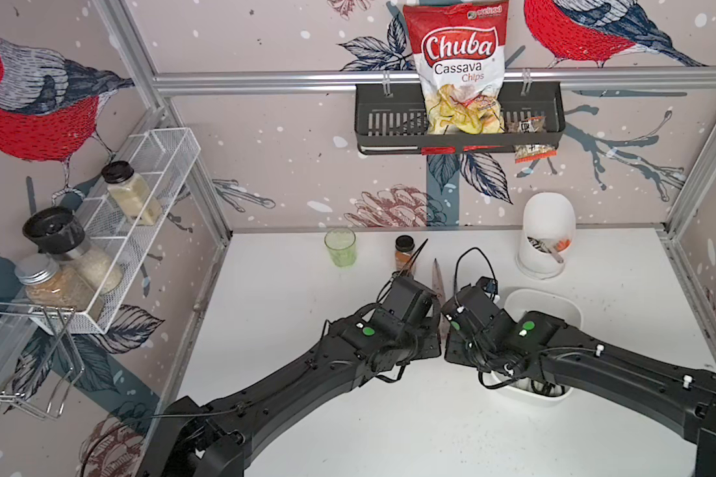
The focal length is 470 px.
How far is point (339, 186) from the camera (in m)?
1.192
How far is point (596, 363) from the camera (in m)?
0.536
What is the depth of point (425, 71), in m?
0.853
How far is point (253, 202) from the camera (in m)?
1.219
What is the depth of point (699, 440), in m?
0.442
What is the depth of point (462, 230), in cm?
127.9
